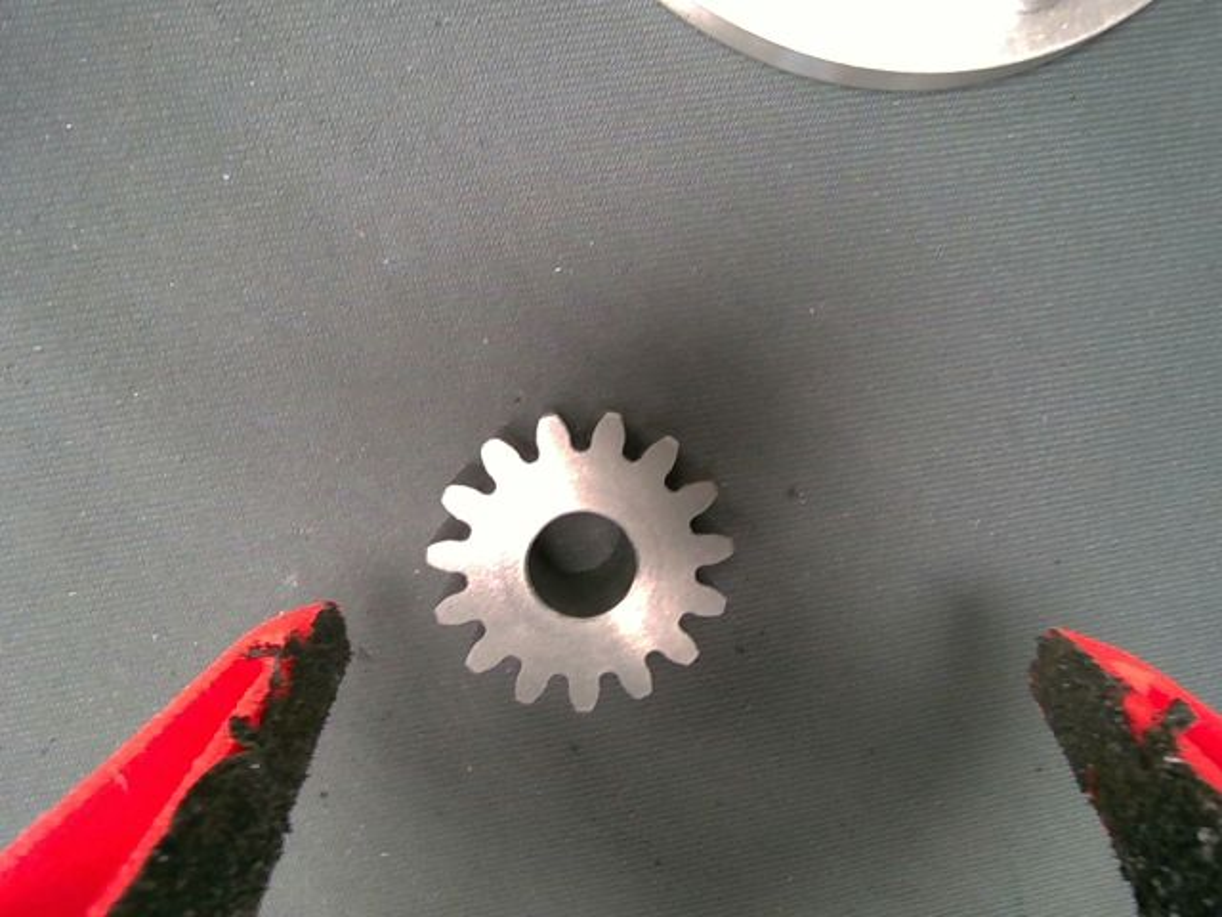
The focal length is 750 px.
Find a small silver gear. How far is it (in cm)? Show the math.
Location: (566, 482)
Endpoints: (544, 416), (606, 670)
Size in the image = √((606 − 544)² + (670 − 416)²) = 261 px
True size ≈ 3.6 cm
Distance = focal length × true size ÷ size in the image = 750 × 3.6 ÷ 261 = 10.3 cm
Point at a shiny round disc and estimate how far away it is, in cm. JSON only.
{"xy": [854, 42], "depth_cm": 11.6}
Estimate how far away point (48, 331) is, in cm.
11.4
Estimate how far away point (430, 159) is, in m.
0.116
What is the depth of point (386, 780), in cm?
12.7
